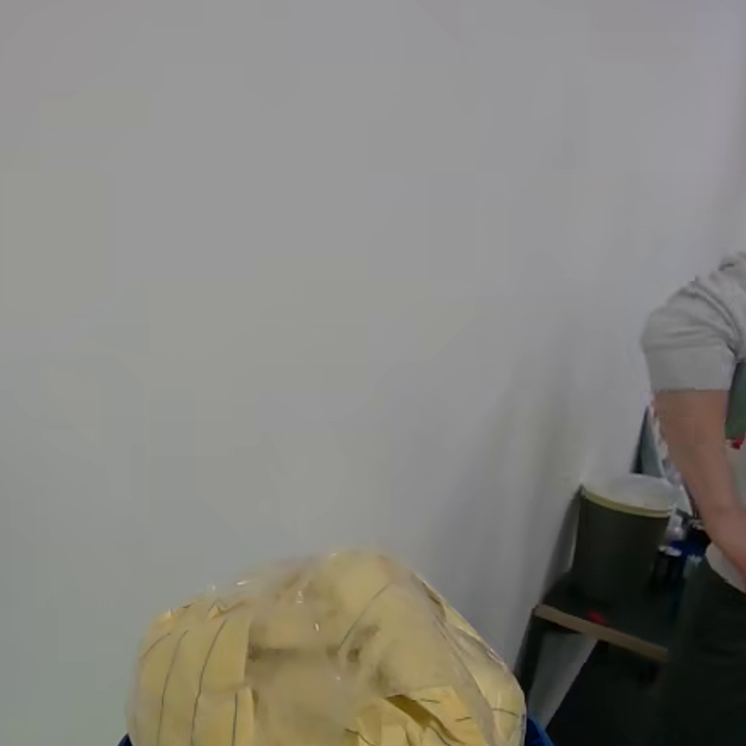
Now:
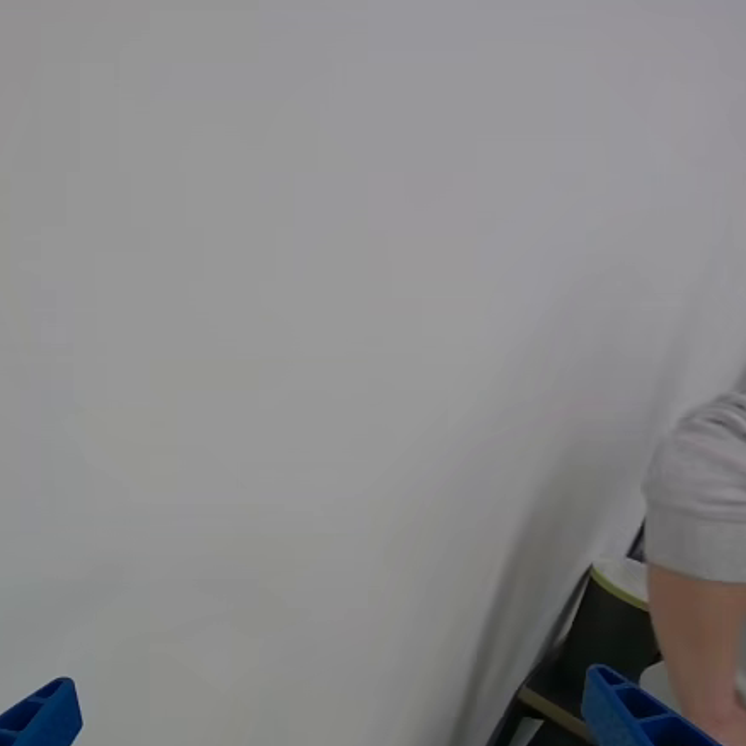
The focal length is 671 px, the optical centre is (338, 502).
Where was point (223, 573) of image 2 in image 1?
[210, 445]
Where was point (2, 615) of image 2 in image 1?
[71, 458]
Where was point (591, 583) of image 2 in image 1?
[585, 503]
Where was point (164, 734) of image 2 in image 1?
[191, 568]
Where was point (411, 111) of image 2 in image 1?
[272, 115]
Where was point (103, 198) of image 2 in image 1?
[85, 199]
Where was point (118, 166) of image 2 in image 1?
[90, 179]
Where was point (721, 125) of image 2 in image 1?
[575, 72]
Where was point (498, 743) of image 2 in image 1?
[528, 662]
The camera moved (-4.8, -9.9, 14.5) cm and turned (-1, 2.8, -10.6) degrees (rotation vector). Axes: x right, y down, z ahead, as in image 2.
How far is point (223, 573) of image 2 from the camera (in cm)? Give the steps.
In image 1: (210, 445)
Lens distortion: small
Without the rotation = (210, 445) rotated by (1, -2.8, 10.6) degrees = (190, 407)
Shift in y = 407 - 573 = -166 px
Pixels from centre = 407 - 502 = -95 px
Depth = (focal length * move down - pixels from centre * move ahead) / shift = (671 * (-9.9) - (-95) * 14.5) / (-166) = (-6642.9 - (-1377.5)) / (-166) = -5265.4 / (-166) = 31.7 cm
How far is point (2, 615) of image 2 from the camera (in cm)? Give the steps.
In image 1: (71, 458)
Lens distortion: small
Without the rotation = (71, 458) rotated by (1, -2.8, 10.6) degrees = (46, 393)
Shift in y = 393 - 615 = -222 px
Pixels from centre = 393 - 502 = -109 px
Depth = (focal length * move down - pixels from centre * move ahead) / shift = (671 * (-9.9) - (-109) * 14.5) / (-222) = (-6642.9 - (-1580.5)) / (-222) = -5062.4 / (-222) = 22.8 cm
